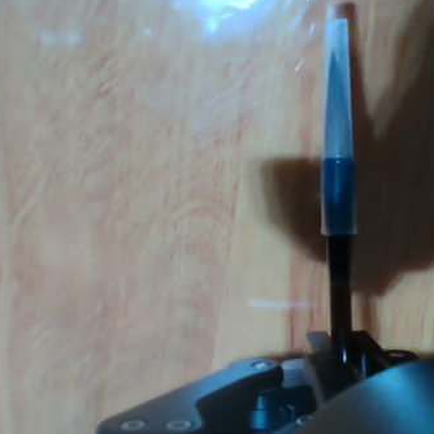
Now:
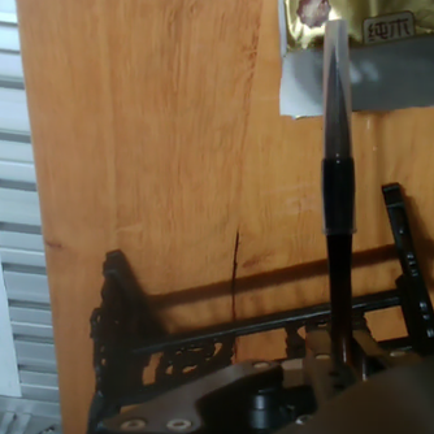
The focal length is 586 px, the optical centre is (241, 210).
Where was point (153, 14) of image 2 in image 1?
[66, 394]
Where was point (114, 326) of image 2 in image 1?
out of view
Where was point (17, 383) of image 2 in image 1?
out of view
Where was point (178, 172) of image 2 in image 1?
out of view
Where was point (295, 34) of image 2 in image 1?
out of view
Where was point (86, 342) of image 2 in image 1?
out of view
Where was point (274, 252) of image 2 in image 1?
out of view
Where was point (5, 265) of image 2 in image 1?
out of view
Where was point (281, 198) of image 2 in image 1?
out of view
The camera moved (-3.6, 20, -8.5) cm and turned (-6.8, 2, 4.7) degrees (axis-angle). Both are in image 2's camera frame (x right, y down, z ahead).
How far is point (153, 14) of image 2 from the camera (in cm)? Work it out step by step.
Same point in image 1: (66, 394)
Lens distortion: small
Without the rotation = (66, 394) rotated by (6.8, -2, -4.7) degrees = (62, 336)
Disparity in y = 336 − 14 = 322 px
Pixels from centre = 336 − 210 = 126 px
Depth = (focal length × move down − pixels from centre × move ahead) ÷ disparity = (586 × 20 − 126 × (-8.5)) ÷ 322 = (11720 − (-1071)) ÷ 322 = 12791 ÷ 322 = 39.7 cm
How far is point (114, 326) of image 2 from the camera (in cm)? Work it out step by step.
Same point in image 1: out of view, so can't triangulate
Estimated depth ≈ 48.0 cm
